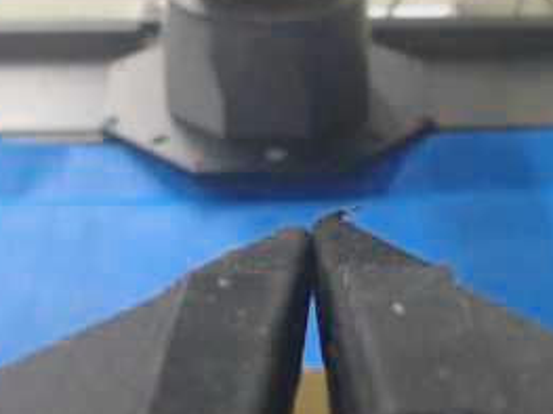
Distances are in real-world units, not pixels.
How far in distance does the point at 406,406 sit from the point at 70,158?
22.58 inches

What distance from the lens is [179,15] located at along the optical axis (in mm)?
627

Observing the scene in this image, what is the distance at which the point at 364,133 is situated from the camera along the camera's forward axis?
25.45 inches

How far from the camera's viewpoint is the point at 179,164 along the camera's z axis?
627 millimetres

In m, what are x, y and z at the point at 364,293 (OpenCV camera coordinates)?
(0.008, 0.008, 0.122)

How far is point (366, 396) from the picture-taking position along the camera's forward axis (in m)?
0.105

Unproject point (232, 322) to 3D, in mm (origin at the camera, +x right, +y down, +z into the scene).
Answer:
(-4, 10, 114)

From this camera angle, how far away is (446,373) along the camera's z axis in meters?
0.103

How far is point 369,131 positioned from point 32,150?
16.3 cm

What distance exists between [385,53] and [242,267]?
0.601 metres

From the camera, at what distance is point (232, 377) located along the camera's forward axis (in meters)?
0.102

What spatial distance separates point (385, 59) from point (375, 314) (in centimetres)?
60.8

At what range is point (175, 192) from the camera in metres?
0.633

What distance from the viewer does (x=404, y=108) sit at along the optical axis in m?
0.671

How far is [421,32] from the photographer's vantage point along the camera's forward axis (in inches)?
29.54

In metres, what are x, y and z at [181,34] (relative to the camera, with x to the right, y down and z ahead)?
(-0.043, -0.079, 0.632)
